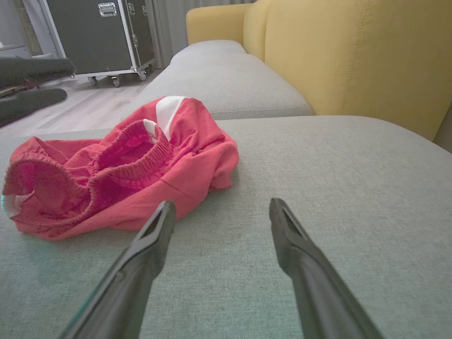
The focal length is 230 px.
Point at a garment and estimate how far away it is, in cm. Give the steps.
Location: (115, 174)
Endpoints: (4, 209), (232, 138)
Apparent span = √((232 - 4)² + (209 - 138)²) = 239 px
True span ≈ 21.2 cm
Depth = focal length · true span / apparent span = 230 · 21.2 / 239 = 20.4 cm
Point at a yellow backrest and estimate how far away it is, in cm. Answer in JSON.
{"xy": [364, 52], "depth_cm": 50.4}
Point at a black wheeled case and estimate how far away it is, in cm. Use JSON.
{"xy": [105, 35], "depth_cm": 222.8}
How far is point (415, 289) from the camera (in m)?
0.161
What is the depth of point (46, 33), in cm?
295.9
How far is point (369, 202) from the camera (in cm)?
23.1
